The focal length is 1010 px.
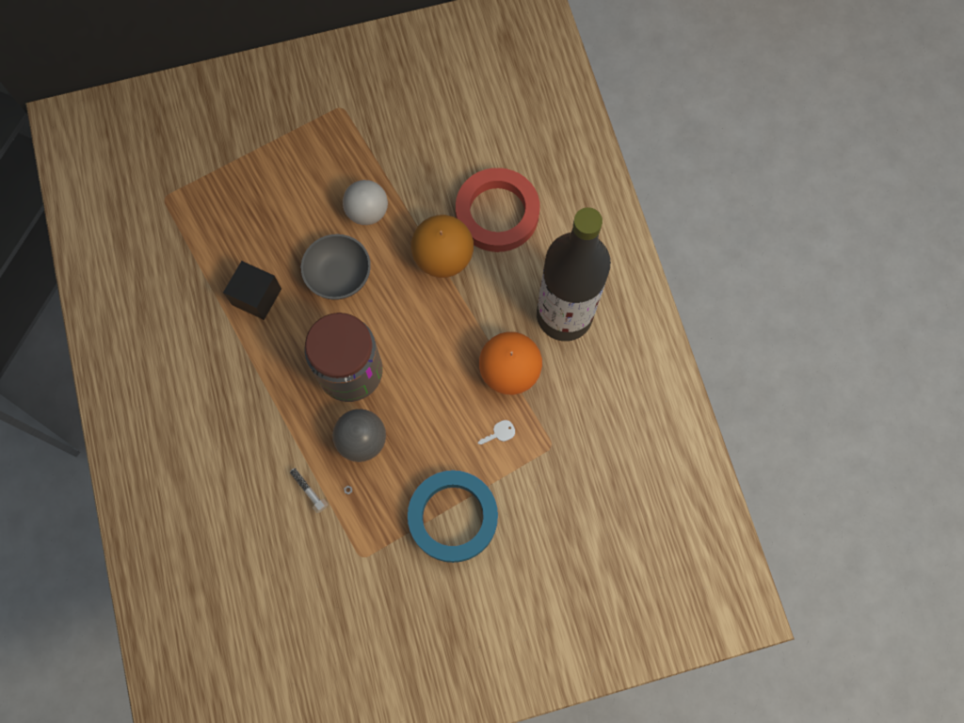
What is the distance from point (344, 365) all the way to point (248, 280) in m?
0.208

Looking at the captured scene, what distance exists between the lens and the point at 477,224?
135.6 cm

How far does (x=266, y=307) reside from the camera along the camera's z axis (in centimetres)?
132.9

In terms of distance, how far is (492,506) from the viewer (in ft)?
4.094

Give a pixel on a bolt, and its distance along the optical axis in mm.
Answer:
(309,491), 1264 mm

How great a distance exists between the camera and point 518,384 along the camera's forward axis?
4.125 feet

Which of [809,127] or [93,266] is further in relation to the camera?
[809,127]

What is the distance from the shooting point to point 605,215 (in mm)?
1386

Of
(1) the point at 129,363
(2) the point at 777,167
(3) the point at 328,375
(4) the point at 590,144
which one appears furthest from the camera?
(2) the point at 777,167

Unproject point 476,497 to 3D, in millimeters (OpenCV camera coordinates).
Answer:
(-6, 171, 1263)

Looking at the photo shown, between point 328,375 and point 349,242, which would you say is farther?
point 349,242

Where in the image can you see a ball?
(359, 435)

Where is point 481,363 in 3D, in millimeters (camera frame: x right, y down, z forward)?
(-1, 3, 1270)

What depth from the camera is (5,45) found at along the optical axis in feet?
4.315

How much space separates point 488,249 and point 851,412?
1225 mm

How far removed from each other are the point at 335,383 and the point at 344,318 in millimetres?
79

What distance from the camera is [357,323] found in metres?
1.211

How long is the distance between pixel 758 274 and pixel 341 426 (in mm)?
1391

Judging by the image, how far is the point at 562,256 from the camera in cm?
113.0
